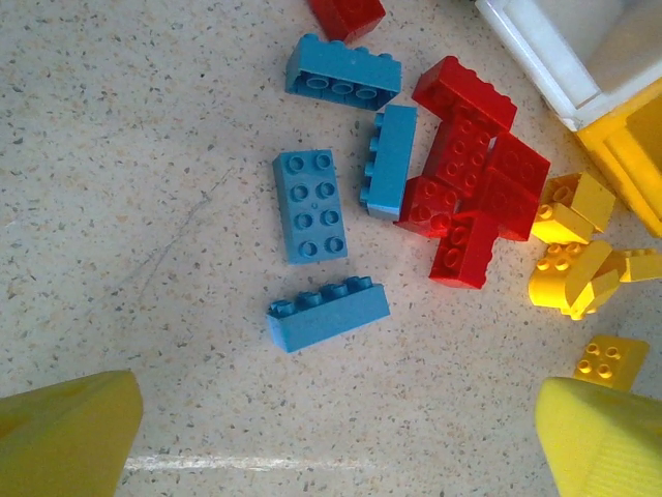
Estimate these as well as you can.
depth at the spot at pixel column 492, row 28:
31 centimeters
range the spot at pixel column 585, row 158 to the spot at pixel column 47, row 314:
40 centimeters
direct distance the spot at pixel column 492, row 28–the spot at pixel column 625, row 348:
27 centimeters
